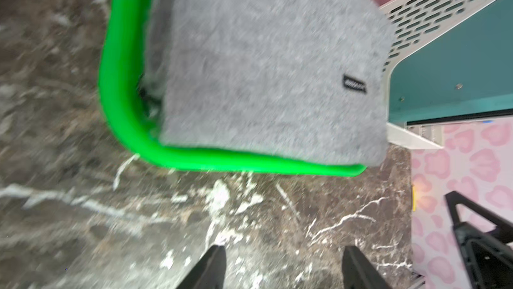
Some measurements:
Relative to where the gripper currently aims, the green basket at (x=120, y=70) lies 12.5 cm to the left and 5.8 cm up.
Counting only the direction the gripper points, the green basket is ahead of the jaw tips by 10.3 cm.
